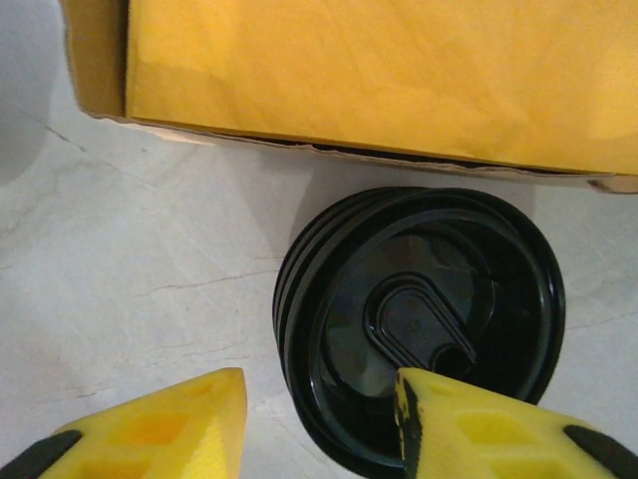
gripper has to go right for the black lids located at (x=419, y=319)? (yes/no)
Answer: Yes.
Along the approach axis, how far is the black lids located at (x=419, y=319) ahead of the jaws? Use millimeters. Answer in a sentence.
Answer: For the fingertips to be even with the black lids located at (x=419, y=319), the arm must advance 62 mm.
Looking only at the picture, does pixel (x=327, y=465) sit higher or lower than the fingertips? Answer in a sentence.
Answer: In the picture, pixel (x=327, y=465) appears lower than the fingertips.
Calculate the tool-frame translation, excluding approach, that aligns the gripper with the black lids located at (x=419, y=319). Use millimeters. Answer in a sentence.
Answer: In the gripper's frame, pointing the fingers straight at the black lids located at (x=419, y=319) calls for a shift of 41 mm right and 27 mm down.
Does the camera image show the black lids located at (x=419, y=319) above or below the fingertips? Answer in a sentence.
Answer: The black lids located at (x=419, y=319) appears above the fingertips in the camera image.
